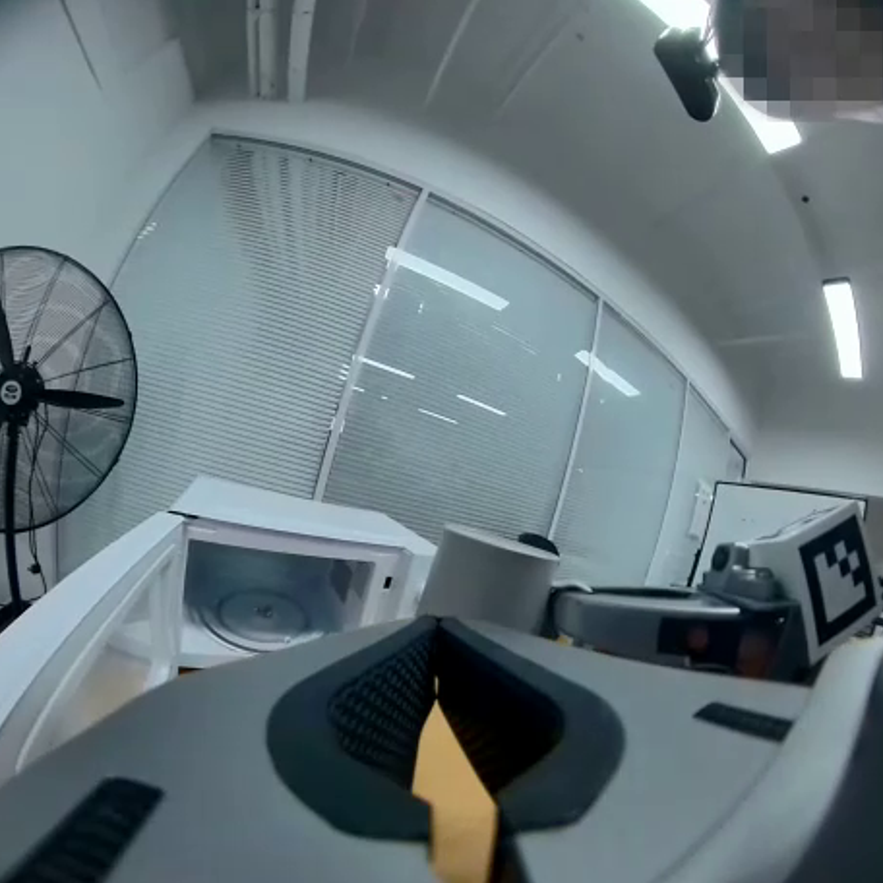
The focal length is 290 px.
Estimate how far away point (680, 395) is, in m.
1.736
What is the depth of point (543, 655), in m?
0.072
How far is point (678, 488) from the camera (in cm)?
180.1
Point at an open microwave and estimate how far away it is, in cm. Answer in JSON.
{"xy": [283, 587], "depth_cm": 58.3}
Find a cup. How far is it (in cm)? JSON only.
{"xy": [490, 576], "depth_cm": 15.4}
